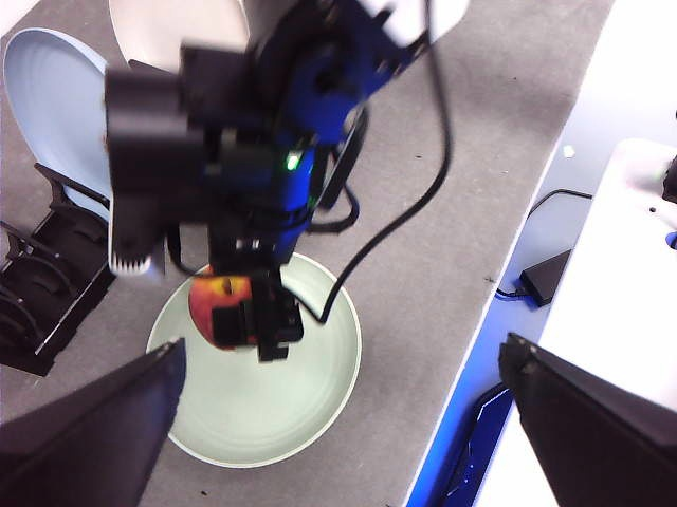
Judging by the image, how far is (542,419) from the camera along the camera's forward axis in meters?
0.11

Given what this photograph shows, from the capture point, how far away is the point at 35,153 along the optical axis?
1.694 feet

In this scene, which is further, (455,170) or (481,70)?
(481,70)

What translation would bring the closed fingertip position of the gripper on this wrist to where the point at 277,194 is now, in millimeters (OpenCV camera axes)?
(-36, -58, 118)

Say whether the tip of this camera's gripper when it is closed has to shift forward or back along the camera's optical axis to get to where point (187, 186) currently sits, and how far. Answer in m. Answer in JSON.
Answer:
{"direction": "forward", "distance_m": 0.096}

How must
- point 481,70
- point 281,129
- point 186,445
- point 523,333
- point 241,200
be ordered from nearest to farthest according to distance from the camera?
point 281,129
point 241,200
point 186,445
point 481,70
point 523,333

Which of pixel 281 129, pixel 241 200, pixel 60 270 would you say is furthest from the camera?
pixel 60 270

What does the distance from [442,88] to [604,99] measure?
3.507ft

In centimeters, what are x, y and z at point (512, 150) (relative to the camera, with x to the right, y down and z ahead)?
(18.0, -11.3, 52.2)

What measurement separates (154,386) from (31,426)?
0.03 metres

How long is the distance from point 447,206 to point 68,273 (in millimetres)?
401

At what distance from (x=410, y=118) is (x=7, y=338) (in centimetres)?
47.0

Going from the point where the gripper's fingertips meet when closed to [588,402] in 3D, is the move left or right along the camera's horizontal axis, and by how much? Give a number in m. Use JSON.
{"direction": "right", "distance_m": 0.045}

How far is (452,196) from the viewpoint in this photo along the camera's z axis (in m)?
0.51

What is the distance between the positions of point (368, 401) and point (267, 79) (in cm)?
16.4

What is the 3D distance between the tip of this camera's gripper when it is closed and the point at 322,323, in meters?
0.33

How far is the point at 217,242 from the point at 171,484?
0.763 ft

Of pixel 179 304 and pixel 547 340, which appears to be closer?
pixel 547 340

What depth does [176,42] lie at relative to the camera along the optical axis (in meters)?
0.56

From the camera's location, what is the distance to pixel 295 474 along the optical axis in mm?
67

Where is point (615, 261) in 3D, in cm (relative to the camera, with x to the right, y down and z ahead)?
(25.0, 0.7, 45.0)

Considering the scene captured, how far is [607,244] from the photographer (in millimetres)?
457

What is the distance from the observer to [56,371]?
0.48m

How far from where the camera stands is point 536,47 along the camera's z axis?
578 mm

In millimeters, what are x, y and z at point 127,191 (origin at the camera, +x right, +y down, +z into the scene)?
(-102, -29, 224)

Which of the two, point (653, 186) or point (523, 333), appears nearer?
point (653, 186)

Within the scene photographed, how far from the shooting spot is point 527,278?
120.6 centimetres
